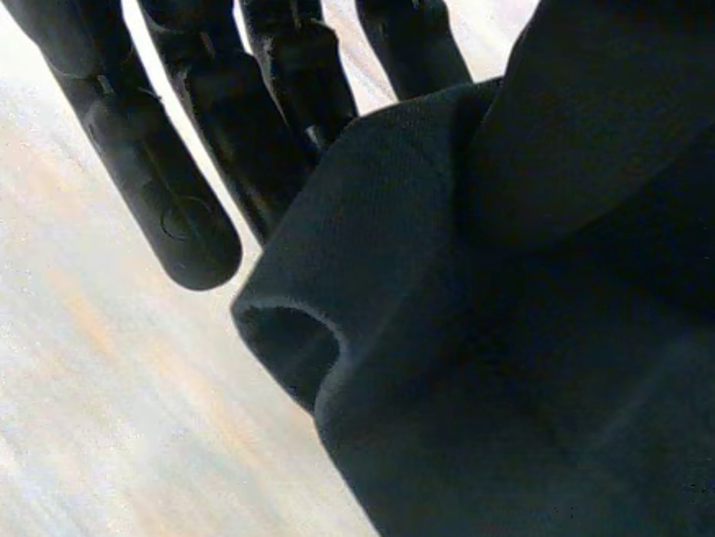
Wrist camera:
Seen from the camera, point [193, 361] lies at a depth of 540 millimetres.
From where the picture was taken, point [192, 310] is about 551 millimetres away.
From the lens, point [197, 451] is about 523 millimetres away.
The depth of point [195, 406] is 531 millimetres.
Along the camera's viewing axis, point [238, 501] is 512 millimetres out.
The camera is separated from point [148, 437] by 526 millimetres.
